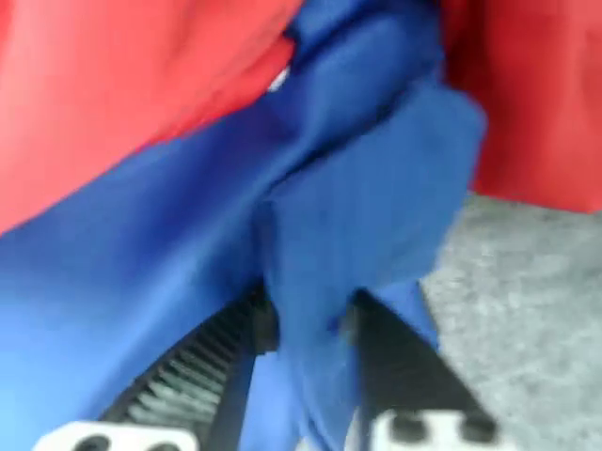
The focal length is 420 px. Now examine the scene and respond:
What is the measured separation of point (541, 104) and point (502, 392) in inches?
4.63

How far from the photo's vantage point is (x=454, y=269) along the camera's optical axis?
16.3cm

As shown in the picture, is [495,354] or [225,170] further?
[495,354]

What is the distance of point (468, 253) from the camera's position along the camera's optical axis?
161mm

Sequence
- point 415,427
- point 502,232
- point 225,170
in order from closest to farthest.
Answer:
point 415,427, point 225,170, point 502,232

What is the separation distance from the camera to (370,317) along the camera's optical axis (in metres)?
0.114

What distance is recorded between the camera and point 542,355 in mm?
167

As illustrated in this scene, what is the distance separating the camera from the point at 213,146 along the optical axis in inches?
4.73

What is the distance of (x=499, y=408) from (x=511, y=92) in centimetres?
12.8

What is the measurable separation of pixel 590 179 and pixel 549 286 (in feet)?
0.175

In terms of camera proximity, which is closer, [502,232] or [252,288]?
[252,288]

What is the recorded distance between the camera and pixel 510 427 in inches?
6.87

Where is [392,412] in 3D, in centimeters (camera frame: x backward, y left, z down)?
(-8.1, -1.8, 3.5)

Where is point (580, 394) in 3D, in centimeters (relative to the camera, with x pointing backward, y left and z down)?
(-16.8, -11.2, 6.7)

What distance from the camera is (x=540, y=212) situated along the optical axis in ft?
0.506

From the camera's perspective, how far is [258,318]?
0.388ft

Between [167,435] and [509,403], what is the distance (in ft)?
0.497

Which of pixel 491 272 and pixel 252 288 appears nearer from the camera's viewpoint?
pixel 252 288

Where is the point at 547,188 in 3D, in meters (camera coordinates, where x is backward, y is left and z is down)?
(-0.124, -0.072, -0.011)

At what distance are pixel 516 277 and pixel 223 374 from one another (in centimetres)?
12.0

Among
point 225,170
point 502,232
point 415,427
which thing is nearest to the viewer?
point 415,427

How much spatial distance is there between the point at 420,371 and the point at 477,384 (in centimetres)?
9.9

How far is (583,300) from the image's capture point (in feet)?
0.524
